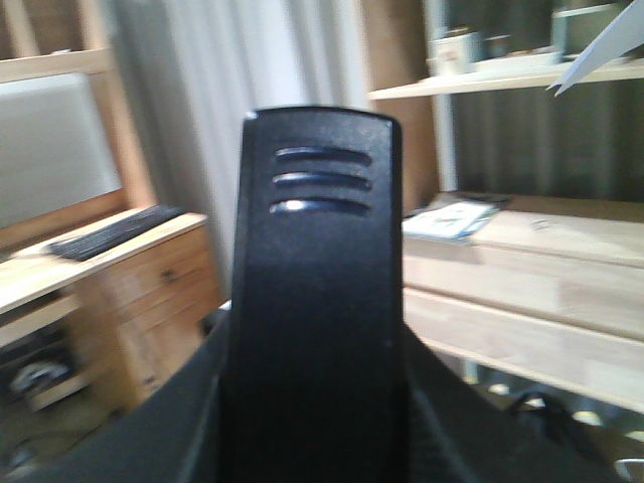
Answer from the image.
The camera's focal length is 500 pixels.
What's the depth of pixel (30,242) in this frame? 5.2 feet
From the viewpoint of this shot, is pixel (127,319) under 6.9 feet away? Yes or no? Yes
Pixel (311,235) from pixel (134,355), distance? 4.8 feet
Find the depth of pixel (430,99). 4.2 feet
